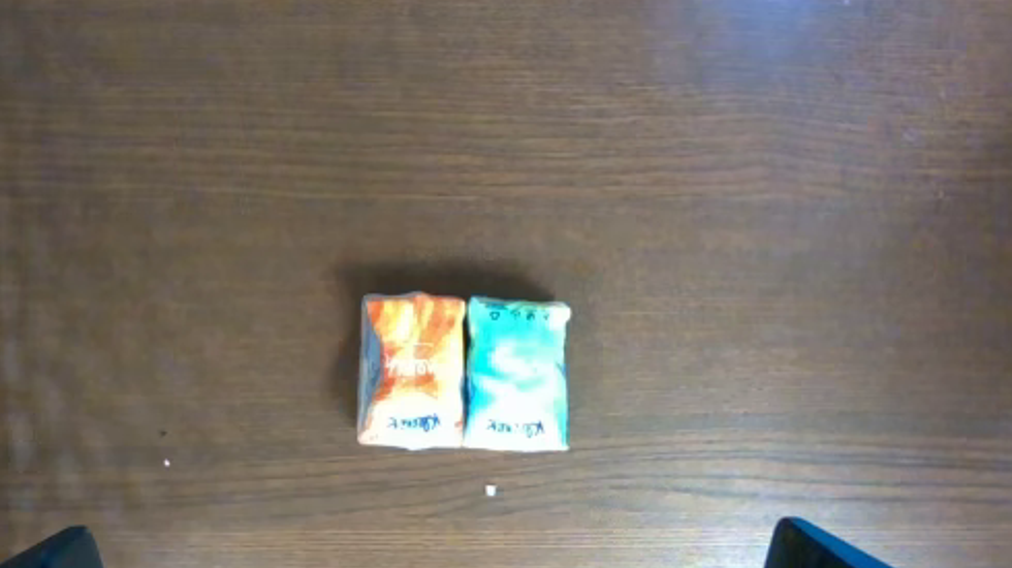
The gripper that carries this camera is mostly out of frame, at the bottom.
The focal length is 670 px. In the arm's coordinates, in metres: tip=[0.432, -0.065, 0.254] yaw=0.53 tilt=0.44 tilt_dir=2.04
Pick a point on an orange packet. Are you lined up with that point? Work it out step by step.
Orange packet: pixel (412, 325)
Going straight down, the gripper lands at: (424, 383)
Error right in the picture: about -0.007 m
Error up in the picture: about 0.028 m
Picture right, in the arm's axes = (cos(yaw), sin(yaw)) = (cos(0.53), sin(0.53)) = (0.863, 0.506)
Picture up, in the arm's axes = (-sin(yaw), cos(yaw)) = (-0.506, 0.863)
Move = error right * picture right + error up * picture up = -0.007 * (0.863, 0.506) + 0.028 * (-0.506, 0.863) = (-0.020, 0.021) m
Target = tip + move = (0.432, -0.065) + (-0.020, 0.021) = (0.412, -0.044) m
Length of the move = sqrt((-0.020)^2 + 0.021^2) = 0.029 m
Lined up (within 0.02 m)? 0.029 >= 0.02, so no
